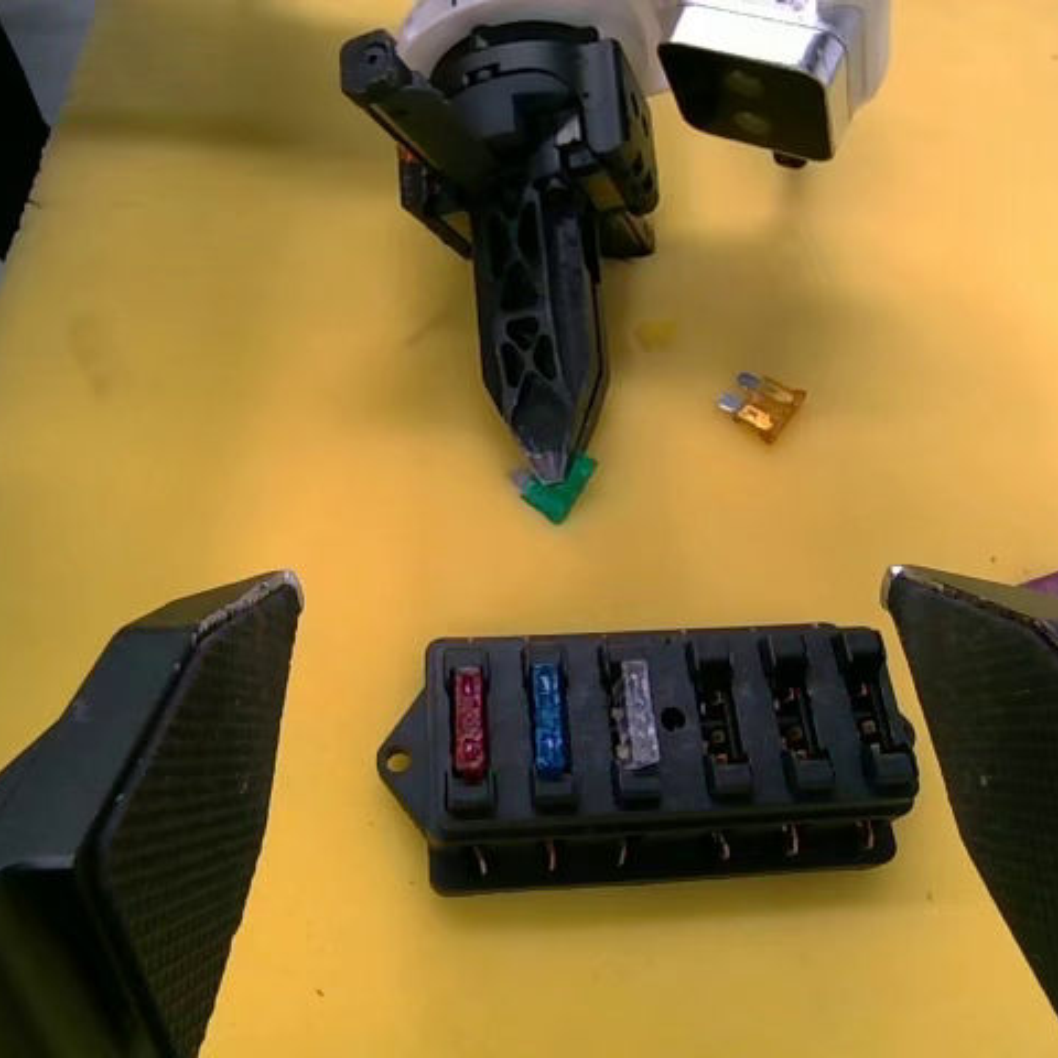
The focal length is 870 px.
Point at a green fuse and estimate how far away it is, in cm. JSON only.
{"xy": [554, 501], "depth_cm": 21.4}
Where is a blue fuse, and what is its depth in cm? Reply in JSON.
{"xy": [549, 710], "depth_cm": 16.3}
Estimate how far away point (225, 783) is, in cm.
7.8
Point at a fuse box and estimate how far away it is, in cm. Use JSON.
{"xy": [613, 759], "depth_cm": 16.1}
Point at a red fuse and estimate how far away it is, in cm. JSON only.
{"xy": [470, 739], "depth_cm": 15.8}
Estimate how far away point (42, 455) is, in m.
0.211
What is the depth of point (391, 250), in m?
0.251
